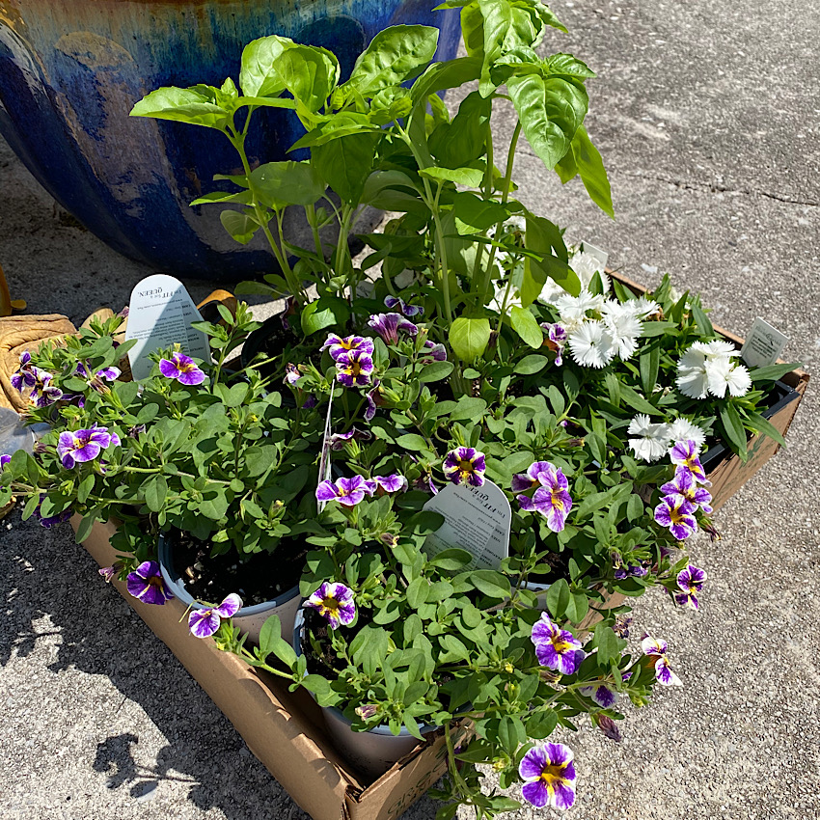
distance from camera to the plant tag stake at pixel (325, 451): 28.6 inches.
3D distance between the plant tag with printed text at pixel (472, 524) and the plastic nursery pot at pixel (369, 742): 5.8 inches.
range to the plastic nursery pot at pixel (369, 742): 28.9 inches.
direct distance the plant tag stake at pixel (325, 451)–the white plant tag at pixel (162, 322): 7.6 inches.
the plant tag with printed text at pixel (472, 524) camera depth: 29.2 inches.
the white plant tag at pixel (162, 322) observed depth: 33.3 inches.
farther target (the spot at (263, 573), the spot at (109, 112)): The spot at (109, 112).
